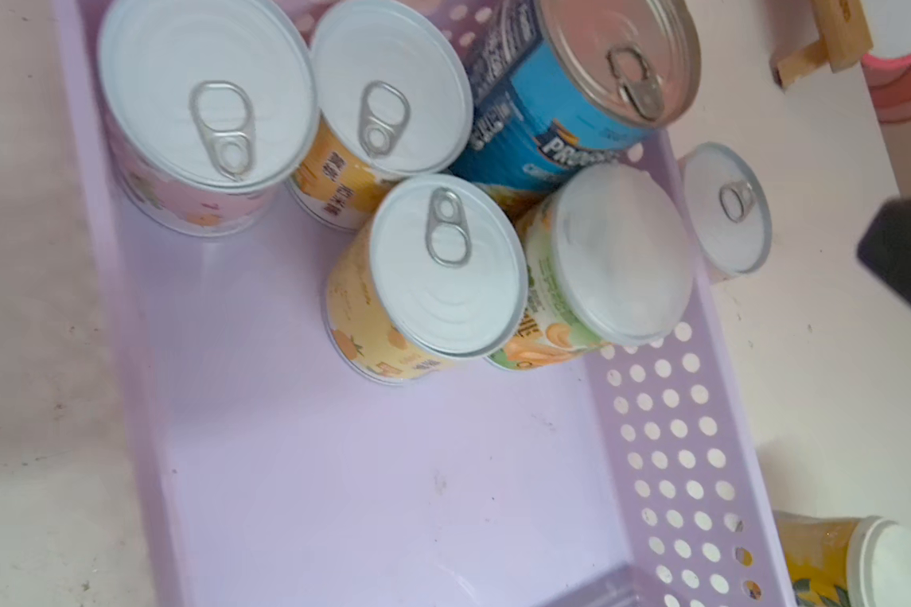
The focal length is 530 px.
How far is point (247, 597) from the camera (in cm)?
22.5
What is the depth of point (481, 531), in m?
0.273
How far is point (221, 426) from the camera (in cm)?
23.2
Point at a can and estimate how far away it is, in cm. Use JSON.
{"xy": [587, 59], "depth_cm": 20.5}
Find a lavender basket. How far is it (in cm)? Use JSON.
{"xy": [402, 546], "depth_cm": 25.5}
